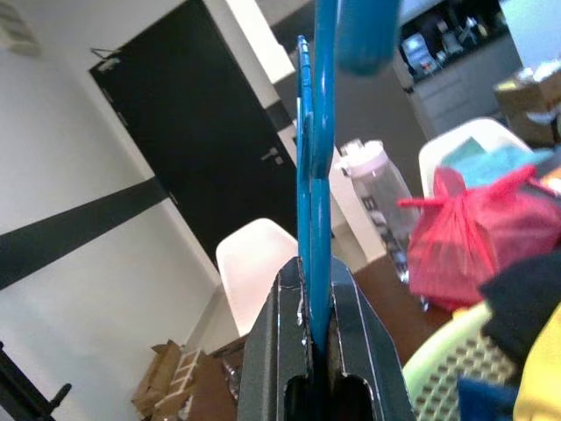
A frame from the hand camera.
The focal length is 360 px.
- How far off is the spot at (413,393) from whoever took this picture? [m] Round it.
- about 0.27 meters
- Please tell me the depth of the pink bag at (477,231) as seen from the camera. [m] Round it.
- about 0.43 meters
- Pick the farther one: the spot at (442,181) or the spot at (458,371).
- the spot at (442,181)
